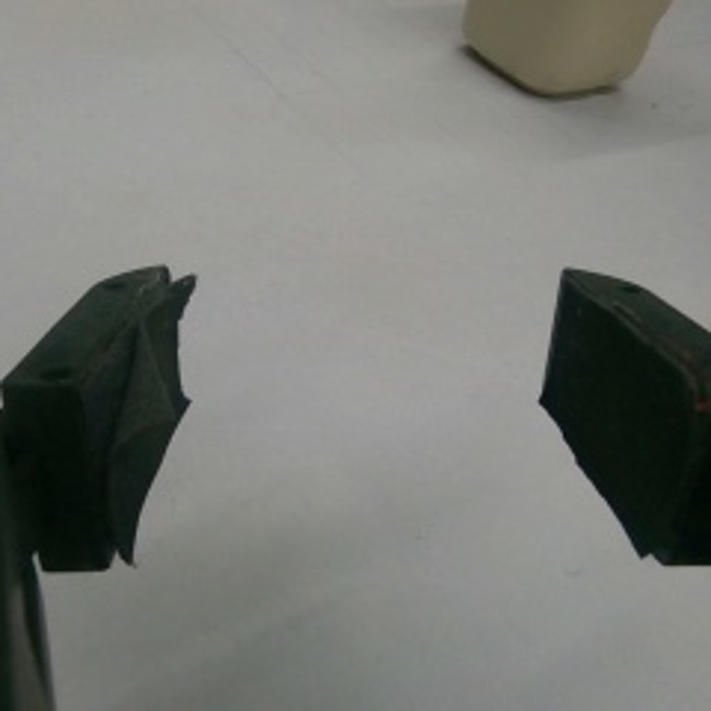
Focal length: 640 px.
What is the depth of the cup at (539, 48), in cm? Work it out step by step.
Physical size: about 9.1 cm
Opposite edges: (469, 48), (647, 48)
Apparent size = 647 - 469 = 178 px
Depth = focal length * physical size / apparent size = 640 * 9.1 / 178 = 32.7 cm
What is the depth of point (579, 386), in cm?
10.1
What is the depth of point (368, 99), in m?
0.303
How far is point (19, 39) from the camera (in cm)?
29.4
